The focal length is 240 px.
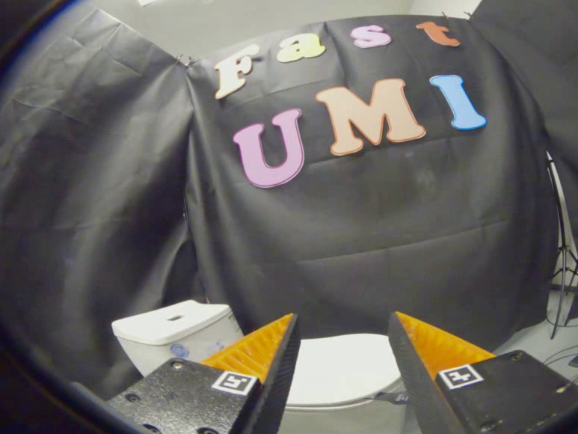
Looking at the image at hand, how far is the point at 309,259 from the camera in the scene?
69.7 cm

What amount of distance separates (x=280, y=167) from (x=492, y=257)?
73.7cm

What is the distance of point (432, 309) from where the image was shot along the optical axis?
1.888 feet

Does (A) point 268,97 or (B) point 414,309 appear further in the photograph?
(A) point 268,97

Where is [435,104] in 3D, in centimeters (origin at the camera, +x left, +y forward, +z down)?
(-44.9, 58.7, -42.3)

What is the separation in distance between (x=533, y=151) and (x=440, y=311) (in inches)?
28.51

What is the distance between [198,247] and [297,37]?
1039 millimetres

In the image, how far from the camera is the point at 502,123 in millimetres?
497

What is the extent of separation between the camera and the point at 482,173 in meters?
0.53

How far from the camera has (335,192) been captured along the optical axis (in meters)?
0.68

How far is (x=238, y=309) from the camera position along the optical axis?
2.489 ft

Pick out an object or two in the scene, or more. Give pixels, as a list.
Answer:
- closed toilet lid [341, 371]
- tank [176, 328]

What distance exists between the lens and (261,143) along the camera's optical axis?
2.531ft

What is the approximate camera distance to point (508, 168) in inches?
19.53

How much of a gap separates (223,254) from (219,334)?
0.41 meters

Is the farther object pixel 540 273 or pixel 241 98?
pixel 241 98

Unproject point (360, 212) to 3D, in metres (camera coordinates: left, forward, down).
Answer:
(-0.198, 0.656, -0.013)
